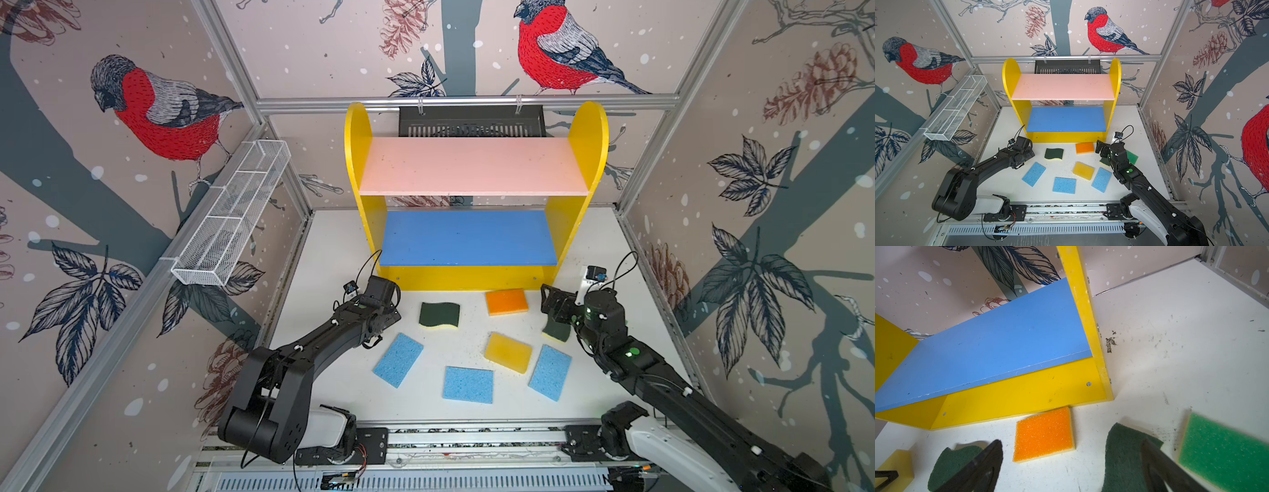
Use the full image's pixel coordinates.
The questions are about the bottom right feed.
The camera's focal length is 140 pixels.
Q1. Sideways move to line up with the wavy dark-green sponge at [1126, 451], please. Round it.
A1. 8cm to the right or so.

Q2. distance from camera to the orange-topped sponge at [1044, 434]? Round it.
A2. Approximately 25cm.

Q3. In the wrist view, how should the gripper be shifted to sit in line with the bright-green-topped sponge at [1224, 451]? Round it.
A3. Shift 18cm to the right and 7cm down.

Q4. Determine if the end effector, advanced 8.6cm along its pointing direction, would still be short of the bright-green-topped sponge at [1224, 451]. Reply YES or NO.
A4. NO

Q5. How much more must the gripper move forward for its fingers to be level with the wavy dark-green sponge at [1126, 451]? Round it.
A5. It's 6cm.

